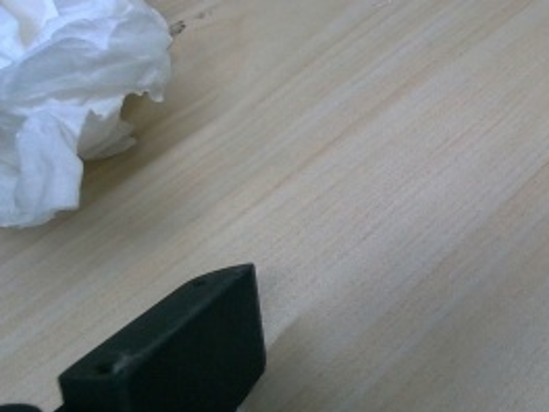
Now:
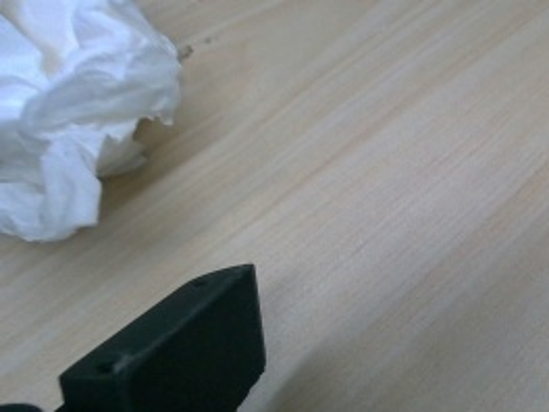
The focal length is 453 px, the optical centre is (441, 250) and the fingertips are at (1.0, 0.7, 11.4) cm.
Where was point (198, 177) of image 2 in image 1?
[193, 160]
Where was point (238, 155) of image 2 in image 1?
[235, 135]
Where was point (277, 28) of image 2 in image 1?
[275, 1]
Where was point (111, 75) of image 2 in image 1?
[92, 44]
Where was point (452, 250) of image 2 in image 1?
[467, 236]
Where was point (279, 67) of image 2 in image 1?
[278, 43]
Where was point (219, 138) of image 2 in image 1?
[215, 118]
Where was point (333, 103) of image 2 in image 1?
[337, 80]
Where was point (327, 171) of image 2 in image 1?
[331, 152]
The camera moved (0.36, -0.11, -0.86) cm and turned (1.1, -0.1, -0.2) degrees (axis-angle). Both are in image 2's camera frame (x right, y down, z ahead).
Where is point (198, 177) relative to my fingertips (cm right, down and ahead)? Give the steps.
In image 1: (193, 160)
Lens distortion: small
Corrected for the turn = (193, 160) rotated by (-1.1, 0.1, 0.2) degrees = (195, 168)
Parallax in y = 168 - 177 = -9 px, too small to triangulate
Estimated depth ≈ 13.4 cm
Right of the camera = (x - centre x) × depth / focal length = (198 - 441) × 13.4 / 453 = -7.2 cm
Down from the camera = (y - centre y) × depth / focal length = (177 - 250) × 13.4 / 453 = -2.2 cm
From the fingertips = (right, down, depth) - fingertips = (-7.2, -2.2, 13.4) - (1.0, 0.7, 11.4) = (-8.2, -2.9, 2.0) cm
Would the fingertips close on that exact spot? no
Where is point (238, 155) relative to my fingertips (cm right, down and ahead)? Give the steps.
In image 1: (235, 135)
Lens distortion: small
Corrected for the turn = (235, 135) rotated by (-1.1, 0.1, 0.2) degrees = (237, 144)
Parallax in y = 144 - 155 = -11 px
Pixels from centre = 144 - 250 = -106 px
Depth = (focal length × move down - pixels from centre × move ahead) / parallax = (453 × (-0.11) - (-106) × (-0.86)) / (-11) = (-49.83 - 91.16) / (-11) = -140.99 / (-11) = 12.8 cm
Right of the camera = (x - centre x) × depth / focal length = (238 - 441) × 12.8 / 453 = -5.7 cm
Down from the camera = (y - centre y) × depth / focal length = (155 - 250) × 12.8 / 453 = -2.7 cm
From the fingertips = (right, down, depth) - fingertips = (-5.7, -2.7, 12.8) - (1.0, 0.7, 11.4) = (-6.7, -3.4, 1.4) cm
Would the fingertips close on that exact spot? no
